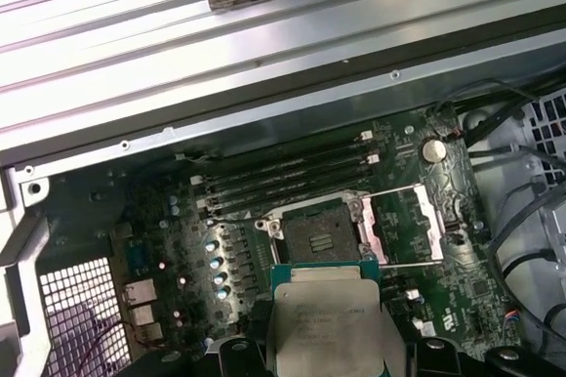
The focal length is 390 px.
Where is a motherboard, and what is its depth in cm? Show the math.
Position in the image: (382, 188)
Opposite edges: (125, 295), (486, 226)
Size in the image = sqrt((486 - 125)^2 + (295 - 226)^2) = 368 px
Actual size ≈ 30.3 cm
Distance = focal length * actual size / size in the image = 390 * 30.3 / 368 = 32.1 cm
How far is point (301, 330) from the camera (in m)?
0.15
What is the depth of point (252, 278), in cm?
32.6
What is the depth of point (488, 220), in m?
0.34
